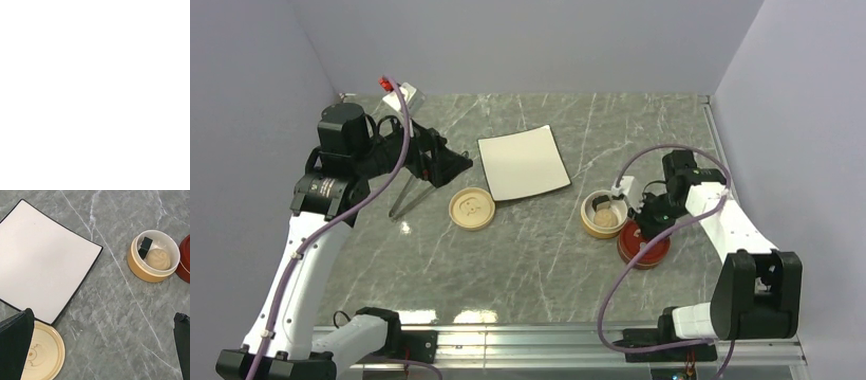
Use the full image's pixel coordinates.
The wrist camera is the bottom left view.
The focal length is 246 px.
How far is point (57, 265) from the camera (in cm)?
50.9
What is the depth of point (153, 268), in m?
0.550
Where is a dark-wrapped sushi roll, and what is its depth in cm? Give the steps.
Pixel: (146, 245)
Endpoints: (140, 257), (148, 238)
Apparent size = sqrt((148 - 140)**2 + (257 - 238)**2) = 21 px
Actual size ~ 4.8 cm
Distance from the camera = focal length * actual size / apparent size = 246 * 4.8 / 21 = 56.2 cm
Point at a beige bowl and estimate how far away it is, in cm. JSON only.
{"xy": [134, 259], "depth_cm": 53.5}
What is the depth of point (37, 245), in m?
0.516
